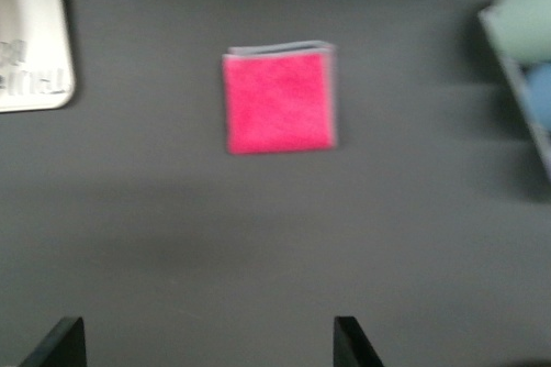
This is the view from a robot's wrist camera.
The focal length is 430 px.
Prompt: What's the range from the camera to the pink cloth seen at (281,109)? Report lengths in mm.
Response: 488

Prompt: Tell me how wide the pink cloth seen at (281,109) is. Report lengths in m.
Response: 0.12

